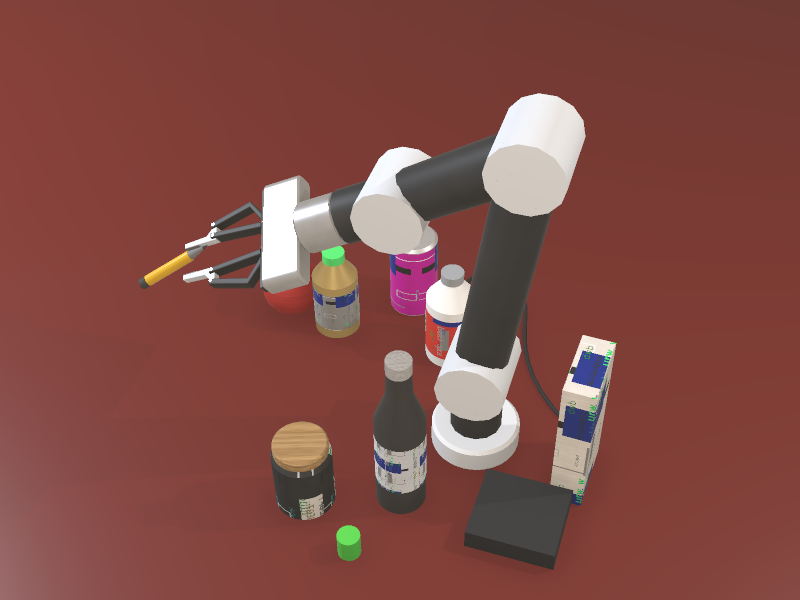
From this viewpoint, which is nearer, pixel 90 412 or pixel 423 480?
pixel 423 480

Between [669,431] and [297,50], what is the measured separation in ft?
3.548

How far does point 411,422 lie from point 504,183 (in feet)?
0.993

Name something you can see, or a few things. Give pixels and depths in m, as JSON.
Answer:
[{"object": "can", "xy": [414, 275], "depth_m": 1.506}, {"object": "bottle", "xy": [336, 294], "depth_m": 1.478}]

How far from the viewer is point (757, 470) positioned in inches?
53.42

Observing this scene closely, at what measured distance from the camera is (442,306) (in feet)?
4.670

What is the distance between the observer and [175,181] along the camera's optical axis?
1801mm

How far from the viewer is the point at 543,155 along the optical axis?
3.380 ft

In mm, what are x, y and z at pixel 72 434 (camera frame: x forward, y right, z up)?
(1413, -416, -171)

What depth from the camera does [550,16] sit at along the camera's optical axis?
7.145ft

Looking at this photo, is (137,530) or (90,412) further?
(90,412)

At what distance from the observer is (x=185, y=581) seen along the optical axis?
125.3 cm

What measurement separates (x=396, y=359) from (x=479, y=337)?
0.355ft

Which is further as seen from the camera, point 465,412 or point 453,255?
point 453,255

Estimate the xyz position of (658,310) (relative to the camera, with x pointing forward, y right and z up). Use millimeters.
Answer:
(1565, 364, -15)

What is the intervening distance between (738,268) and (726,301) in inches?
3.05

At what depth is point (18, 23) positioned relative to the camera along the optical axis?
7.171 feet

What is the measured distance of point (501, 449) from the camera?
4.415 feet
